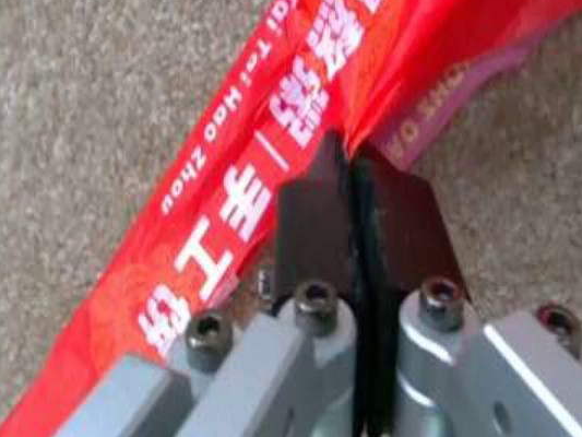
**I need the actual distance from the spot at pixel (0,30) to the spot at pixel (105,126), not the on-screen one. In centimetres, please.**
5.0 centimetres

**From the camera's point of view, which is nearer: the spot at pixel (93,262) or the spot at pixel (479,110)?**
the spot at pixel (479,110)

**Which is closer to the camera if you compare the spot at pixel (524,152) and the spot at pixel (105,126)?**
the spot at pixel (524,152)

**Estimate the distance from the camera to the spot at pixel (0,30). In centimetres, please.**
17.8 centimetres

**How far is the spot at pixel (99,10) from me, looking through this camera, in centimetres?**
16.6 centimetres

